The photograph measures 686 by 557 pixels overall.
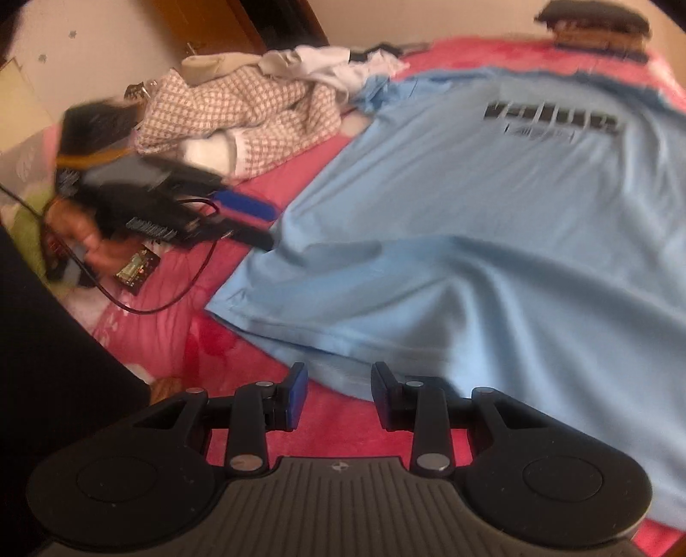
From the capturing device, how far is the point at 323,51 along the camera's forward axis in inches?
15.32

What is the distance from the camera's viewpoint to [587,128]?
230 mm

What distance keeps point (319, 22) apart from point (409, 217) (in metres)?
2.182

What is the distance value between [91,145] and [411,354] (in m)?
0.265

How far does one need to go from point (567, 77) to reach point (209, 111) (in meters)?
0.543

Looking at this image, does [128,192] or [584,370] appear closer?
[584,370]

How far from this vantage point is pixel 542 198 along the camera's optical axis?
21.2 centimetres

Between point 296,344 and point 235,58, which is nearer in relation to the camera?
point 296,344

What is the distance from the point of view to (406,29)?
131.0 centimetres

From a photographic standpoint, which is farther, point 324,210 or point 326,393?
point 324,210

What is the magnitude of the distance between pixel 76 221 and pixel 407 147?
1.098 ft

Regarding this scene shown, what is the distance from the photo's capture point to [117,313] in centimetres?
39.9

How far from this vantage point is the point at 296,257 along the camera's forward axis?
291 mm

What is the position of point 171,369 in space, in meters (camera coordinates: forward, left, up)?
(0.315, 0.188, -0.085)

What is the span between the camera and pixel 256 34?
2018 mm

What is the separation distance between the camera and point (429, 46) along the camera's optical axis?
61.4 cm

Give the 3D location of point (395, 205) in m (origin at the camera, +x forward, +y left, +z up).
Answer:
(0.281, -0.050, 0.080)

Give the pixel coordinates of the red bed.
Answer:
[171,317]
